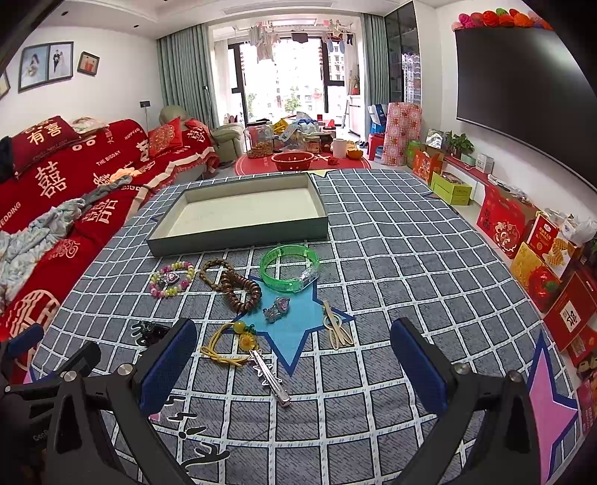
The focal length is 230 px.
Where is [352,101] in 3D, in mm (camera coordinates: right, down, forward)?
(1175, -3004, 3654)

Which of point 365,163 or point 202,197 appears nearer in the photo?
point 202,197

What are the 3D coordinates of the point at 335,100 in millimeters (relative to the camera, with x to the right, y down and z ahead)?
(905, -3225, 3957)

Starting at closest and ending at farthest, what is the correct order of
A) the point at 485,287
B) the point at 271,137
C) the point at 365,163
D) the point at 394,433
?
the point at 394,433, the point at 485,287, the point at 365,163, the point at 271,137

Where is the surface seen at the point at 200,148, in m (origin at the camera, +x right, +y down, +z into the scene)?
(-0.893, -1.037, 1.938)

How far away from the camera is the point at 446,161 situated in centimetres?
176.6

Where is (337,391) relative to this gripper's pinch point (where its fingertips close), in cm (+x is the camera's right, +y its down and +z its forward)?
(3.7, 7.9, 3.7)

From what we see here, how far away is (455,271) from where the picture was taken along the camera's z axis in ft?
0.858

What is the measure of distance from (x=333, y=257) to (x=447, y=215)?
275 mm

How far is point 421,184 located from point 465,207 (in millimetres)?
1573

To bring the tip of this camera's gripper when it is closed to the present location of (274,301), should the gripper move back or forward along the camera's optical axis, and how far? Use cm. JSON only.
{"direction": "forward", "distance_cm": 10.7}

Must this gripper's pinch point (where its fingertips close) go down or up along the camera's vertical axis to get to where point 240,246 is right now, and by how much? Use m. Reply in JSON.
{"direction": "up", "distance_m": 0.049}

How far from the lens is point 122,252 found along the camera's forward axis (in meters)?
0.365

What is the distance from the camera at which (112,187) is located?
102.7cm

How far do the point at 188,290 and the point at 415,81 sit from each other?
3.080 metres

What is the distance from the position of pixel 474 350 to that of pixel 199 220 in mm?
475

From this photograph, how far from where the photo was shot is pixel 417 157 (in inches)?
80.44

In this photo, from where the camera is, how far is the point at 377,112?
254.2 centimetres

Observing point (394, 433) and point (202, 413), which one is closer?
point (394, 433)

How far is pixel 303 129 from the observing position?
4.245 feet

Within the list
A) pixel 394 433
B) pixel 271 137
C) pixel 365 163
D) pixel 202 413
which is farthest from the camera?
pixel 271 137

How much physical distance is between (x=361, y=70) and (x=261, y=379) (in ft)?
12.830

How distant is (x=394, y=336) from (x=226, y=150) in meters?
2.719

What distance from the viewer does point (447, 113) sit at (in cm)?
181.6

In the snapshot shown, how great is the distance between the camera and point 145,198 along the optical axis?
1100mm

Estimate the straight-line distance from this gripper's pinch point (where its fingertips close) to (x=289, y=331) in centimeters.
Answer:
10.1

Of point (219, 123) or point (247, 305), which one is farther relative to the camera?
point (219, 123)
